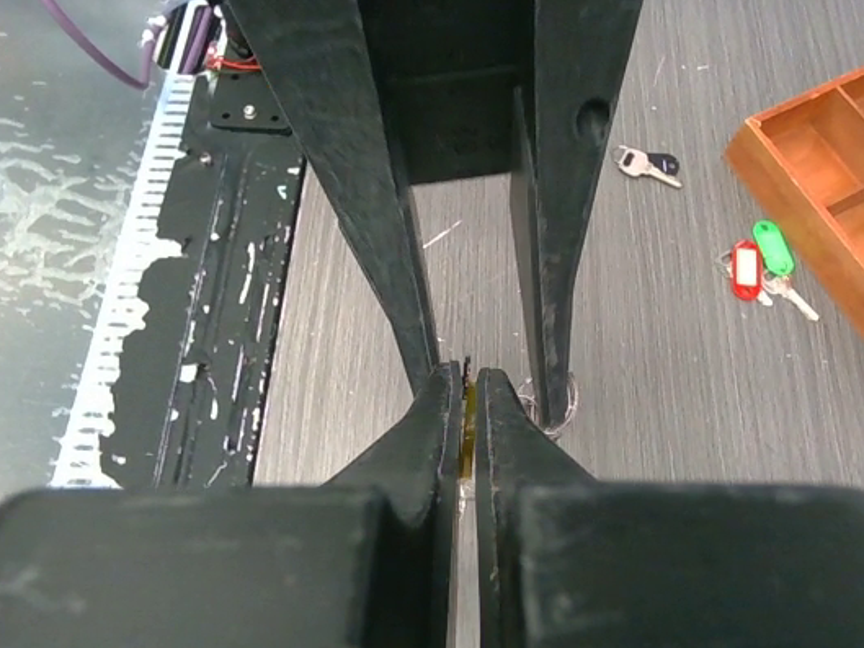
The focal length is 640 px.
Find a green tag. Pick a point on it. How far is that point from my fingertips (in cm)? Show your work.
Where the fingertips would meet: at (470, 381), depth: about 14.9 cm
Green tag: at (770, 239), depth: about 50.3 cm
Ahead = object depth - fingertip depth = 50.3 - 14.9 = 35.4 cm
Right of the fingertips: about 23.1 cm
Down from the fingertips: about -6.9 cm
Straight-line distance = sqrt(ahead^2 + right^2 + down^2) = sqrt(35.4^2 + 23.1^2 + (-6.9)^2) = 42.8 cm
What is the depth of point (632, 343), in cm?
47.2
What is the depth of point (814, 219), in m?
0.470
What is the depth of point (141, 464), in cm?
42.6
